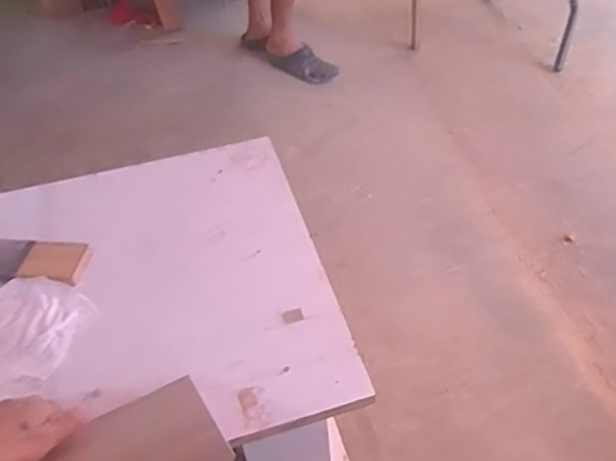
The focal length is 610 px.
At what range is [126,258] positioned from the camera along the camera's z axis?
0.875m

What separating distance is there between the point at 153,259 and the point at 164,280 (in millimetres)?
47

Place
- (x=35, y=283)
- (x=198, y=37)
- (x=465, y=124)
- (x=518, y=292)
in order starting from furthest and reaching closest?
(x=198, y=37)
(x=465, y=124)
(x=518, y=292)
(x=35, y=283)

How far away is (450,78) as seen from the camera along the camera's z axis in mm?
2270

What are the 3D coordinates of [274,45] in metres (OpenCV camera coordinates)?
(-0.117, -0.664, 2.179)

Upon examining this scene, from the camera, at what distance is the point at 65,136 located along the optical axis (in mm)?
1769

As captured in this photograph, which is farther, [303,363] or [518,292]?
[518,292]

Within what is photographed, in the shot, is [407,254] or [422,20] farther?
[422,20]

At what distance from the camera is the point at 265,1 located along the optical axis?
2073 mm

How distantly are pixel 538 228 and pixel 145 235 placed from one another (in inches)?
47.35

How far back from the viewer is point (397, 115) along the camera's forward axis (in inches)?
80.66

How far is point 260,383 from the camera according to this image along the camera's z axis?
0.717 meters

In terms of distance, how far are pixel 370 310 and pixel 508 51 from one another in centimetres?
143.3

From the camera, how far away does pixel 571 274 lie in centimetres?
159.8

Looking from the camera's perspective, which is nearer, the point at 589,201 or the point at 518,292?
the point at 518,292

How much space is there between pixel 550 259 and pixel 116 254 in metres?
1.201

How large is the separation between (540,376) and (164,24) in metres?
1.901

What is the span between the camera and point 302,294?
31.77 inches

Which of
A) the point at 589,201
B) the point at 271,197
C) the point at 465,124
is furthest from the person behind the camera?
the point at 465,124

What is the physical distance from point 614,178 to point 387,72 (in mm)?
921

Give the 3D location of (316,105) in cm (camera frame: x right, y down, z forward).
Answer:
(2.9, -42.7, 207.2)

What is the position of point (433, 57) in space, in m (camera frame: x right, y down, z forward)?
(0.501, -0.689, 2.395)

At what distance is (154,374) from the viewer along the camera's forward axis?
0.731m
